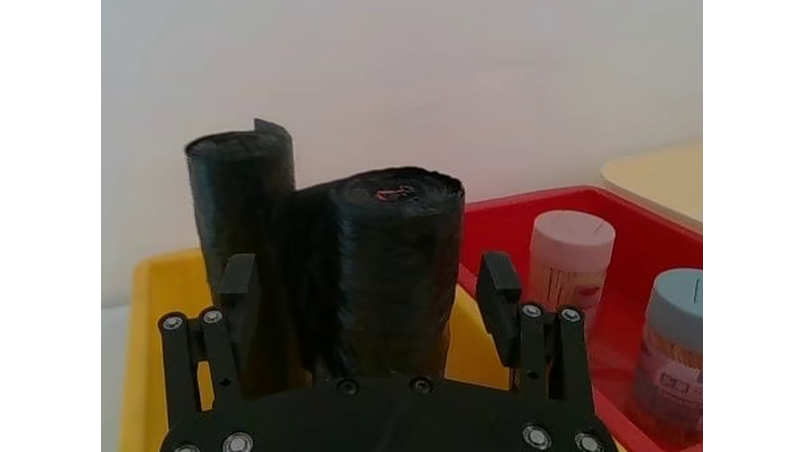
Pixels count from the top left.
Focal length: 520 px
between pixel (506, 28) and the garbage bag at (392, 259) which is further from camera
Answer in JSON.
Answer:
{"value": "pixel (506, 28)"}
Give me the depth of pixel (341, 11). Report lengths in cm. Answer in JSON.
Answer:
{"value_cm": 36.9}
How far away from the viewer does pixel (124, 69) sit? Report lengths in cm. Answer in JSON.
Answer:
{"value_cm": 32.8}
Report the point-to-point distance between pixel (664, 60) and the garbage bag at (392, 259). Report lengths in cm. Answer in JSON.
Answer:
{"value_cm": 46.2}
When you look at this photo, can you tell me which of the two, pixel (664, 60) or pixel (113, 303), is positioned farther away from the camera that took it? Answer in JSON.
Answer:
{"value": "pixel (664, 60)"}
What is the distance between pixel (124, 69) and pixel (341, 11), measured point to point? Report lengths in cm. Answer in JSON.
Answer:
{"value_cm": 15.5}
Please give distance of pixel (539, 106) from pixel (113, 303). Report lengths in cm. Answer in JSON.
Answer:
{"value_cm": 39.3}
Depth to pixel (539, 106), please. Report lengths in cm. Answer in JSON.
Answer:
{"value_cm": 47.1}
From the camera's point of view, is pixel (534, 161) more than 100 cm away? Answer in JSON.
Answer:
{"value": false}
